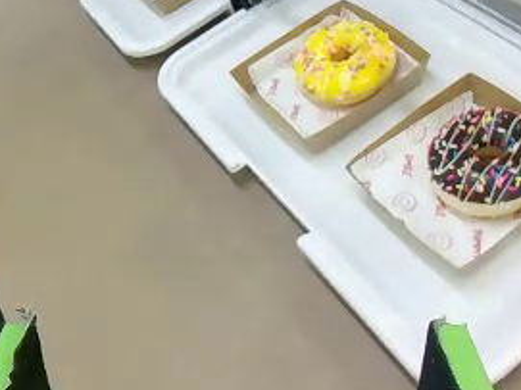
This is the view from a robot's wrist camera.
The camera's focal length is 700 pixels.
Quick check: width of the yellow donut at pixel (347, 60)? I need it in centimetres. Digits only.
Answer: 9.2
